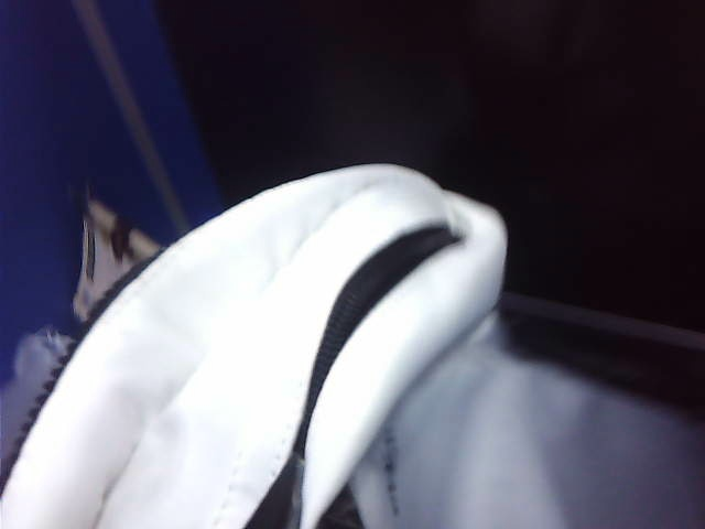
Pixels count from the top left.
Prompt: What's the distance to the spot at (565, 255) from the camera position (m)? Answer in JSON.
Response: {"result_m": 0.311}

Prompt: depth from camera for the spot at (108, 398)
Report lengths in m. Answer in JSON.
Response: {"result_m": 0.119}

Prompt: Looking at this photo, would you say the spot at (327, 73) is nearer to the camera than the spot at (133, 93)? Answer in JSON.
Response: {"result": true}

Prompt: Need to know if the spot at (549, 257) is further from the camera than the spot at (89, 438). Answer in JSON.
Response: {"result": true}

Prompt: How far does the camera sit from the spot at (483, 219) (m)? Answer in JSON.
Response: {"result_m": 0.191}

